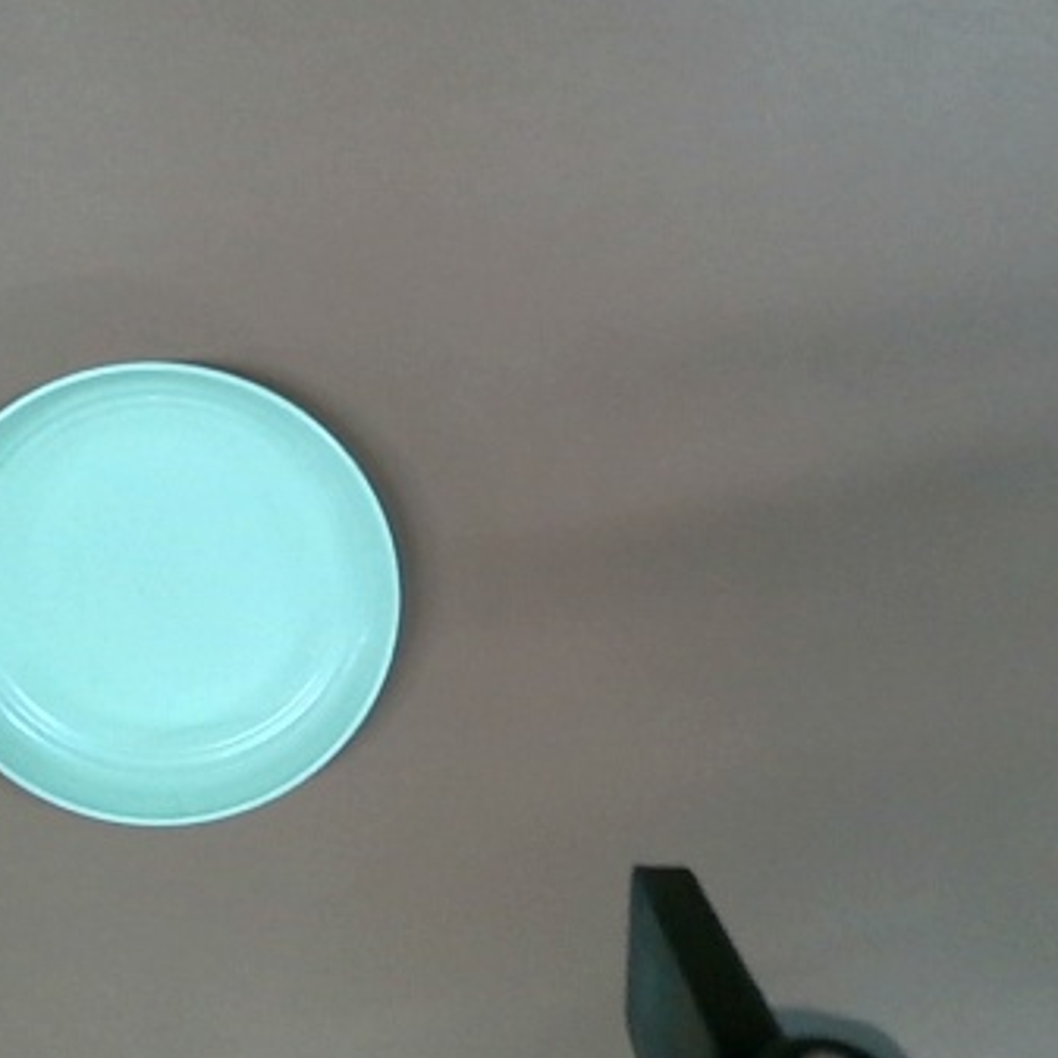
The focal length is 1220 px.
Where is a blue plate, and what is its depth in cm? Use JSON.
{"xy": [155, 601], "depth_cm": 51.9}
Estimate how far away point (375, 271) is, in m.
0.497
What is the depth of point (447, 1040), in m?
0.574
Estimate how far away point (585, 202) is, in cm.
49.5
